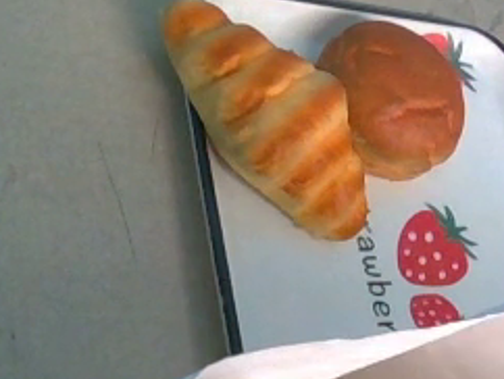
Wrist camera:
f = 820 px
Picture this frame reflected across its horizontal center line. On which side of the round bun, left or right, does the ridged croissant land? left
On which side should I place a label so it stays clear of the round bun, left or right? left
